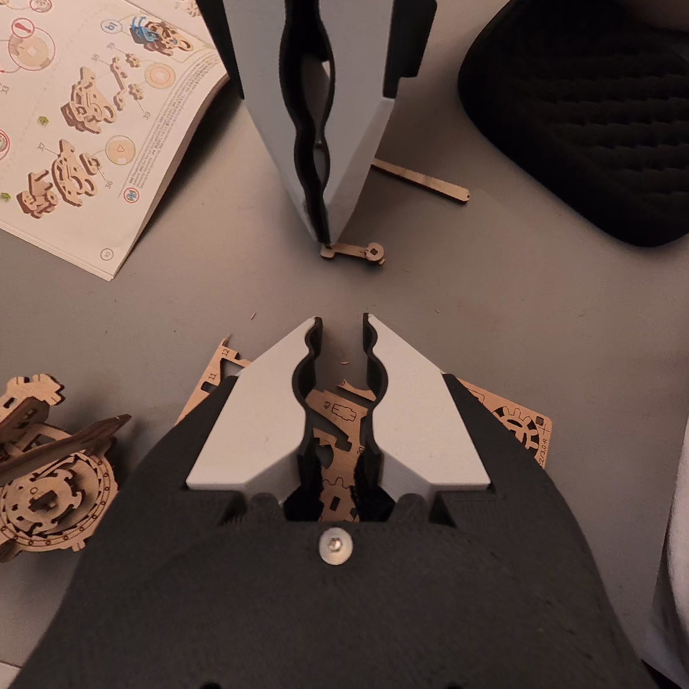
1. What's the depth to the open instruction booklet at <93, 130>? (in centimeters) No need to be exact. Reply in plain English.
From the viewpoint of this photo, the open instruction booklet at <93, 130> is 15 centimeters away.
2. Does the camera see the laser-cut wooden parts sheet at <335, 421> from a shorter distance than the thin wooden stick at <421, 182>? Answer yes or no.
yes
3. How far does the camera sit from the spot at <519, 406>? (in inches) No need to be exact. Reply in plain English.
The camera is separated from the spot at <519, 406> by 6 inches.
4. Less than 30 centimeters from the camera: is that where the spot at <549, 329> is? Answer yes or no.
yes
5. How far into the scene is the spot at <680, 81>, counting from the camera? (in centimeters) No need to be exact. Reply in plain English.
From the lens, the spot at <680, 81> is about 19 centimeters away.
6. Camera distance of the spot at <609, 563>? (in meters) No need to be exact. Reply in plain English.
Along the camera's viewing axis, the spot at <609, 563> is 0.16 meters out.
